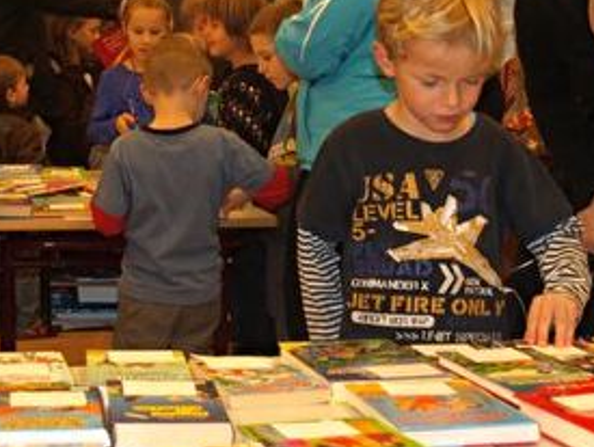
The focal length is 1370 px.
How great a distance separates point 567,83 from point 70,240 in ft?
6.22

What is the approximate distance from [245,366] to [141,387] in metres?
0.23

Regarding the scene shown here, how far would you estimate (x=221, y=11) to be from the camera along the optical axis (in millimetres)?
4696

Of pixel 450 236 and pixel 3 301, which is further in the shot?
pixel 3 301

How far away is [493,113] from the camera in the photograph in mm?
3234

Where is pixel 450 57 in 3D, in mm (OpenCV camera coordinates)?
(243, -264, 2203)

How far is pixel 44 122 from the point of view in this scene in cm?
571

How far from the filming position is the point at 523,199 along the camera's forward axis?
2.28 metres

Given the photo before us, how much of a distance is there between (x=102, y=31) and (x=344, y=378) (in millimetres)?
4714

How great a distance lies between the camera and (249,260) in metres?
4.45

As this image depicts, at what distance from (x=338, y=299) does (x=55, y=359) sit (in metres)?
0.55

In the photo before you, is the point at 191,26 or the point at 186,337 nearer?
the point at 186,337

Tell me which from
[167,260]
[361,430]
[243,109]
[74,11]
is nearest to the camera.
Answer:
[361,430]

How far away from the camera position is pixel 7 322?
4061 mm

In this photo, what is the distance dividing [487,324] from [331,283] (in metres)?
0.26

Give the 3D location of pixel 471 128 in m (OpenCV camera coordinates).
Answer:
(0.29, -0.16, 2.31)

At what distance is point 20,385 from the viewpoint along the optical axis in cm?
175

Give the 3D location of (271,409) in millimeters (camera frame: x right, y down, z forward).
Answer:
(-33, 236, 1742)

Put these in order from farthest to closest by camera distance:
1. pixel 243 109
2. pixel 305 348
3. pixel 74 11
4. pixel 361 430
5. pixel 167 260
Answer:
pixel 74 11 → pixel 243 109 → pixel 167 260 → pixel 305 348 → pixel 361 430

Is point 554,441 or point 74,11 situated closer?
point 554,441

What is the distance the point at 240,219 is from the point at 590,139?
5.40ft

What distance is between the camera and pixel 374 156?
7.40 feet

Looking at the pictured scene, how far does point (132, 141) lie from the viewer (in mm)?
3538
